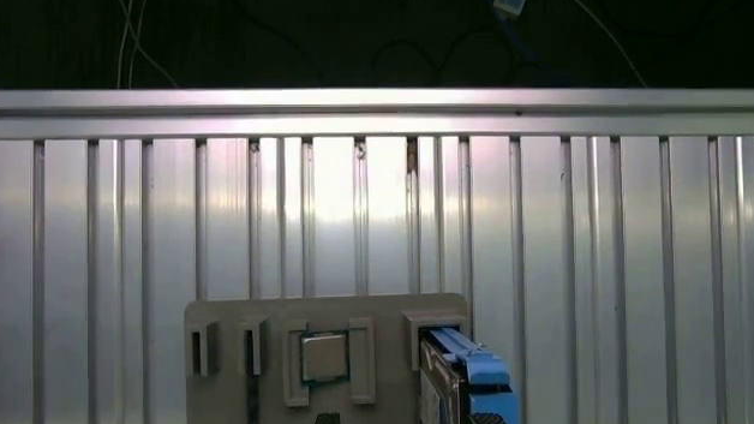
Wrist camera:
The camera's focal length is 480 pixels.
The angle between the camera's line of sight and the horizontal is 83 deg.
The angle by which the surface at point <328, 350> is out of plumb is 78 deg.
